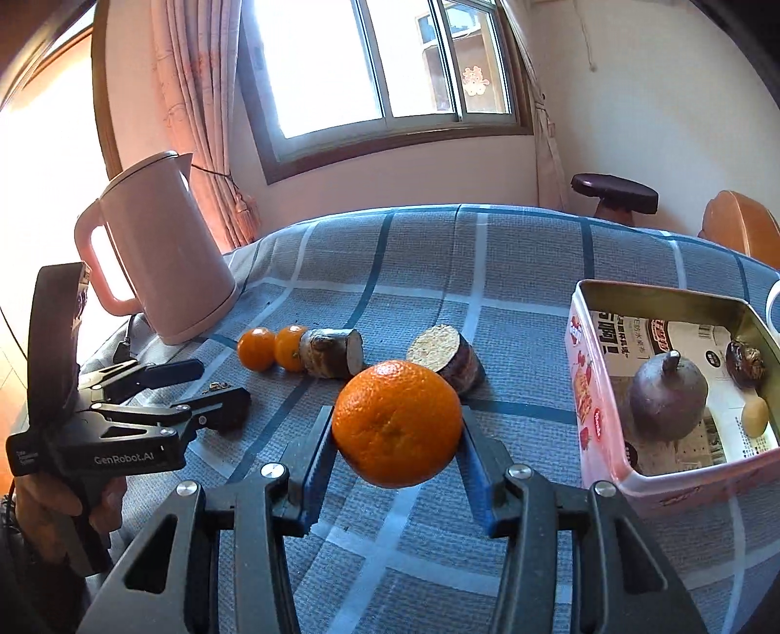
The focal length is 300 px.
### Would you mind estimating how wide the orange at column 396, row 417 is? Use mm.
43mm

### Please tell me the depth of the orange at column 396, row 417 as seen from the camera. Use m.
0.091m

